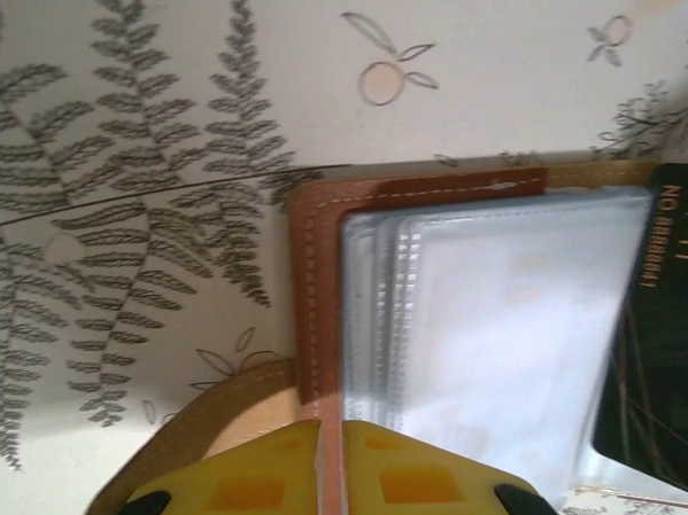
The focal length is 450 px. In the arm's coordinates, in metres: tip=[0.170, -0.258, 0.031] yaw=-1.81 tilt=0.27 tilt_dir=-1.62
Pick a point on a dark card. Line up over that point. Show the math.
Dark card: at (648, 345)
Where the gripper would land: (318, 402)
Gap right in the image ≈ 0.083 m
Gap up in the image ≈ 0.008 m
Image right, in the arm's axes = (cos(yaw), sin(yaw)) = (cos(-1.81), sin(-1.81)) = (-0.237, -0.972)
Image up, in the arm's axes = (-sin(yaw), cos(yaw)) = (0.972, -0.237)
Move = gap right × image right + gap up × image up = 0.083 × (-0.237, -0.972) + 0.008 × (0.972, -0.237) = (-0.012, -0.083) m
New position = tip + move = (0.170, -0.258) + (-0.012, -0.083) = (0.158, -0.341) m
Distance to move = √((-0.012)² + (-0.083)²) = 0.084 m
Lined up to begin with (within 0.02 m)? 0.084 ≥ 0.02, so no
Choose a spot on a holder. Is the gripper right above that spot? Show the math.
Holder: at (311, 287)
Where the gripper would land: (318, 402)
Gap right in the image ≈ -0.001 m
Gap up in the image ≈ 0.030 m
Image right, in the arm's axes = (cos(yaw), sin(yaw)) = (cos(-1.81), sin(-1.81)) = (-0.237, -0.972)
Image up, in the arm's axes = (-sin(yaw), cos(yaw)) = (0.972, -0.237)
Move = gap right × image right + gap up × image up = -0.001 × (-0.237, -0.972) + 0.030 × (0.972, -0.237) = (0.029, -0.006) m
New position = tip + move = (0.170, -0.258) + (0.029, -0.006) = (0.199, -0.264) m
Distance to move = √(0.029² + (-0.006)²) = 0.030 m
Lined up (within 0.02 m)? 0.030 ≥ 0.02, so no
